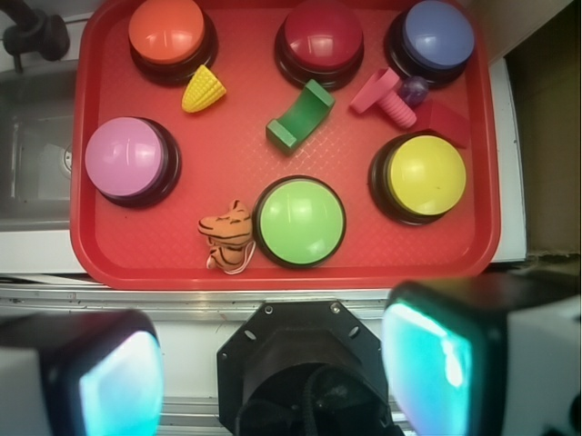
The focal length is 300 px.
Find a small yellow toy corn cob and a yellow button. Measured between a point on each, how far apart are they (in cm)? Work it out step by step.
Small yellow toy corn cob: pixel (203, 90), depth ≈ 26.3 cm
Yellow button: pixel (425, 175), depth ≈ 25.6 cm
Difference in the image plane ≈ 20.9 cm
Depth difference = 26.3 - 25.6 = 0.7 cm
Distance = √(difference in the image plane² + depth difference²) = √(20.9² + 0.7²) = 20.9 cm
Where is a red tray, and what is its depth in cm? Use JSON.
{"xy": [164, 258], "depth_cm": 27.8}
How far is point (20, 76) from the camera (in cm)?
28.8
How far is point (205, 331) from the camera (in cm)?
27.7
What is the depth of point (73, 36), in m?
0.29
